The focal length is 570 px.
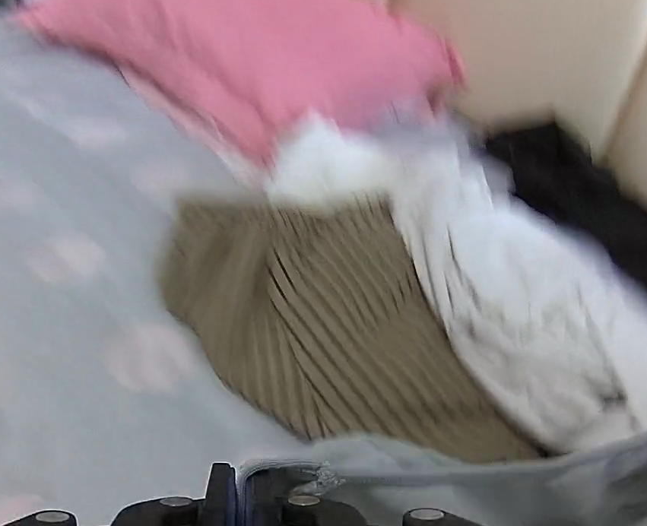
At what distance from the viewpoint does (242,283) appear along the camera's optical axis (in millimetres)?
475

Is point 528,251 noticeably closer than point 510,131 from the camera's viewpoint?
Yes

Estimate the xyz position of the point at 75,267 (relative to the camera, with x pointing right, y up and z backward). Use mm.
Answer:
(-233, -1, -503)

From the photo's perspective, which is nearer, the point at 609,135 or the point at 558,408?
the point at 558,408

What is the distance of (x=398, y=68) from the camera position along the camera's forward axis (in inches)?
32.95

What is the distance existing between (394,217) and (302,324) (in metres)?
0.146

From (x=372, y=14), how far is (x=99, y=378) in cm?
70.4

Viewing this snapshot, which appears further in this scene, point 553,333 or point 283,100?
point 283,100

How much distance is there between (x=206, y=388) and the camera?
42.7 centimetres

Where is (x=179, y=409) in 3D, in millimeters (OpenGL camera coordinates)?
(-107, -109, -406)

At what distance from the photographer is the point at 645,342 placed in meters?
0.443

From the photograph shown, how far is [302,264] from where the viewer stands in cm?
49.0

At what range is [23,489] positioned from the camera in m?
0.322

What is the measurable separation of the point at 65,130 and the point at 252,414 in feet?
1.704

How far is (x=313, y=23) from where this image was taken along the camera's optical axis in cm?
80.4

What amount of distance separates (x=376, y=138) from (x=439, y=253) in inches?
15.59

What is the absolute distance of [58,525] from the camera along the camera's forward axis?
0.082 m

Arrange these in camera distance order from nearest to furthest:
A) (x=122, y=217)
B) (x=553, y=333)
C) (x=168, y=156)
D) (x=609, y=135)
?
(x=553, y=333), (x=122, y=217), (x=168, y=156), (x=609, y=135)

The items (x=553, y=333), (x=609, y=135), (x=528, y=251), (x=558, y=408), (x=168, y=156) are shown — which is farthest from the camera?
(x=609, y=135)

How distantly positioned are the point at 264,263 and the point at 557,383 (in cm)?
26.6

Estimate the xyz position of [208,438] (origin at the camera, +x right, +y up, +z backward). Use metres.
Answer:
(-0.082, -0.127, -0.390)

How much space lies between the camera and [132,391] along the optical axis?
40.9cm

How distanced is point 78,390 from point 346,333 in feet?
0.696
